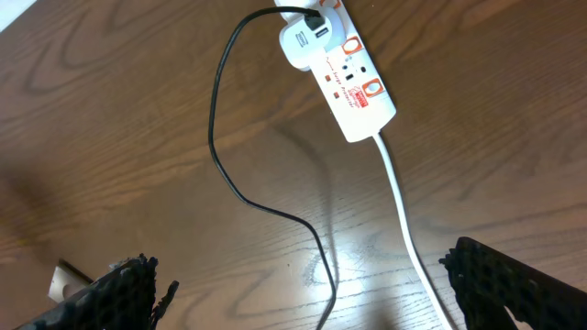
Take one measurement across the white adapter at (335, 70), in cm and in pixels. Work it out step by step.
True size ≈ 14.7 cm
Edge pixels: (308, 18), (370, 136)
Size in the image = √((370 − 308)² + (136 − 18)²) = 133 px
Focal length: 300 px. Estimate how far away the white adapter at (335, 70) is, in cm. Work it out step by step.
Distance = focal length × true size / size in the image = 300 × 14.7 / 133 = 33.2 cm
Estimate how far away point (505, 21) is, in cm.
32.3
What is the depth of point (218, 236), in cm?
44.2
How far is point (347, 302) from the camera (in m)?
0.408
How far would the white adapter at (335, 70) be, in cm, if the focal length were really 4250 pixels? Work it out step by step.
Distance = focal length × true size / size in the image = 4250 × 14.7 / 133 = 469.7 cm
